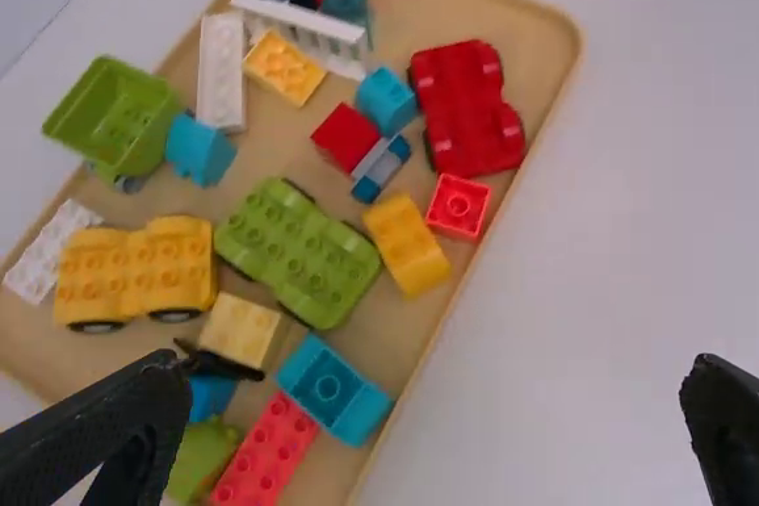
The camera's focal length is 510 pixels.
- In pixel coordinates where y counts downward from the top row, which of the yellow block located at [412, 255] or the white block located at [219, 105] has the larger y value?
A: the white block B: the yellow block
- B: the yellow block
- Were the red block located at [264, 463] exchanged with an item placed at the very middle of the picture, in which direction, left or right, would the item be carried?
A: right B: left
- B: left
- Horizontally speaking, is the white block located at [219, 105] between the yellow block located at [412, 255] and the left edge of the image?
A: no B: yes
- B: yes
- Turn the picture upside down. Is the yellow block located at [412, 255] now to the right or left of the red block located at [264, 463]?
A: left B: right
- A: left
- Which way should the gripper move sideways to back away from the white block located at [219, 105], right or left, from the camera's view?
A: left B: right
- B: right
